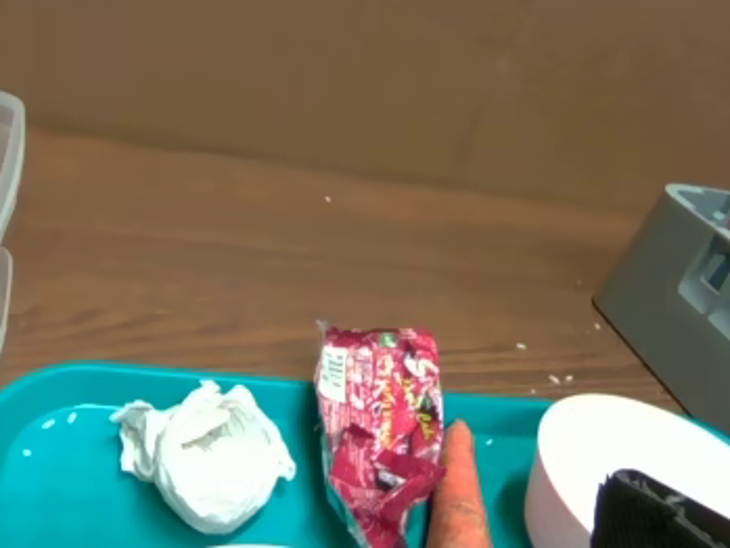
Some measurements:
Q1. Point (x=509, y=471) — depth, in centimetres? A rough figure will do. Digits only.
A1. 37

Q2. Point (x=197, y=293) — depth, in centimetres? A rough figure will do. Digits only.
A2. 42

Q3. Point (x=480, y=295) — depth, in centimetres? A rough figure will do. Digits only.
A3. 52

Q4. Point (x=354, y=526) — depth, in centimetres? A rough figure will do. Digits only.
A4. 27

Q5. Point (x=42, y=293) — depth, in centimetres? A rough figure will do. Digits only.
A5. 38

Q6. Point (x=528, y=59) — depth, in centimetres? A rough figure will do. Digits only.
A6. 65

